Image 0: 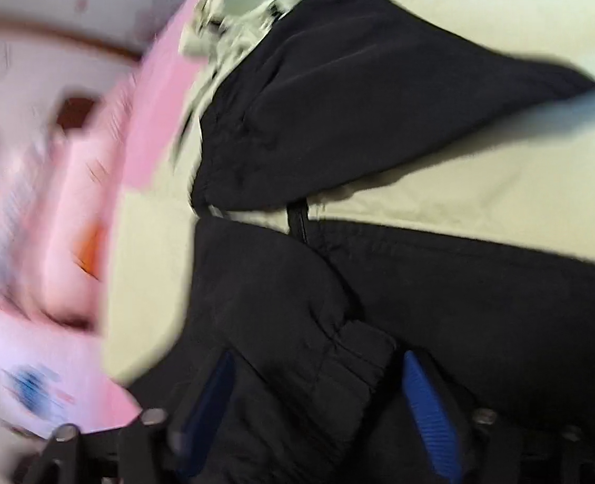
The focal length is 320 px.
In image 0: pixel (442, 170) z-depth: 10.2 centimeters.
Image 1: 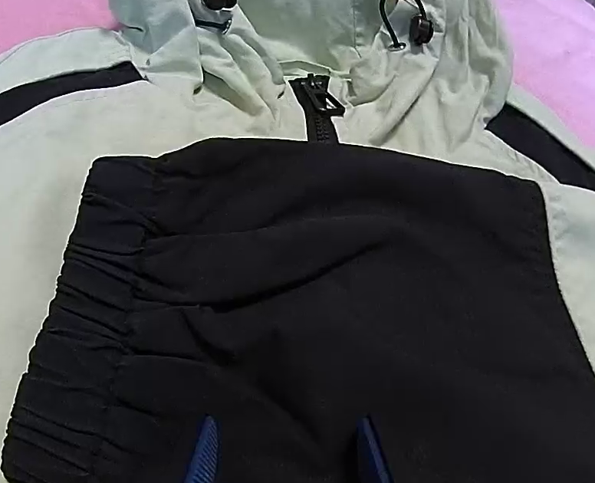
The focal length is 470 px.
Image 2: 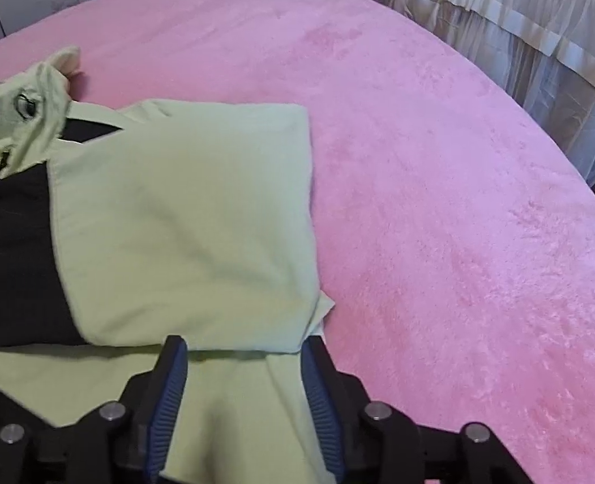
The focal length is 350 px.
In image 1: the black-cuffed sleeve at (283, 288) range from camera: 13.8 centimeters.
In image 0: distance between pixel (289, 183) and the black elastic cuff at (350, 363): 9.2 centimeters.
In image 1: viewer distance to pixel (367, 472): 9.3 centimeters.
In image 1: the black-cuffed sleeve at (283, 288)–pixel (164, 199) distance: 4.7 centimeters.
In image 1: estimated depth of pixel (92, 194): 13.7 centimeters.
